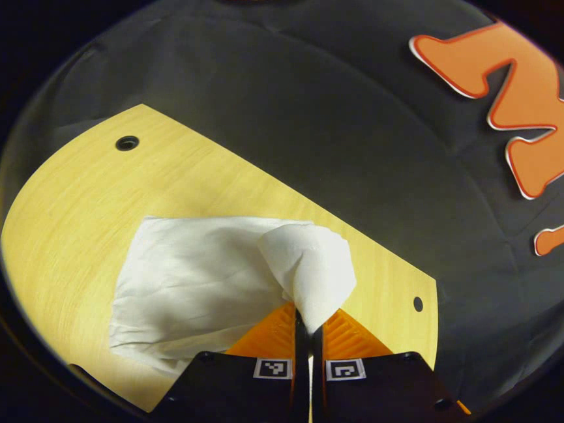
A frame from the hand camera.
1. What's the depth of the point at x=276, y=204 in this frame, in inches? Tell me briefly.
15.1 inches or so.
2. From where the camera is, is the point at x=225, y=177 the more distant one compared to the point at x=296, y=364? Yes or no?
yes
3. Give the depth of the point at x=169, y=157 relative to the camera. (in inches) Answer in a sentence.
It's roughly 13.1 inches from the lens.
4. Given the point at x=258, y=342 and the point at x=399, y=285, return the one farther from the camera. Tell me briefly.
the point at x=399, y=285
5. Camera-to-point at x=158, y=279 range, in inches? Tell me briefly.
7.9 inches from the camera.
